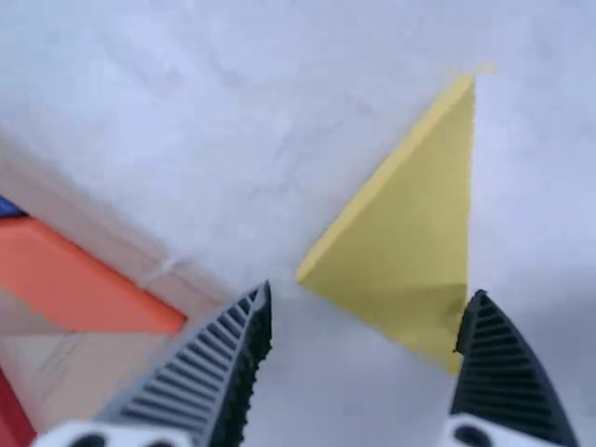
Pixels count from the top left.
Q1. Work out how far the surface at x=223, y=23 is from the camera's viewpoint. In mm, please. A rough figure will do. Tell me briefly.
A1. 98 mm or so.

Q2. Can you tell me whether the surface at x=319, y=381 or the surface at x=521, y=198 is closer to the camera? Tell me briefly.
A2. The surface at x=521, y=198 is nearer the lens.

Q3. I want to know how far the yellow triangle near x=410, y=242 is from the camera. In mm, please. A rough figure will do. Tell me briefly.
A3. Roughly 117 mm from the viewpoint.

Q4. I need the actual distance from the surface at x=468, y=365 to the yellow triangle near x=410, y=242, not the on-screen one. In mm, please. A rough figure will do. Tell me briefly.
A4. It's about 37 mm.

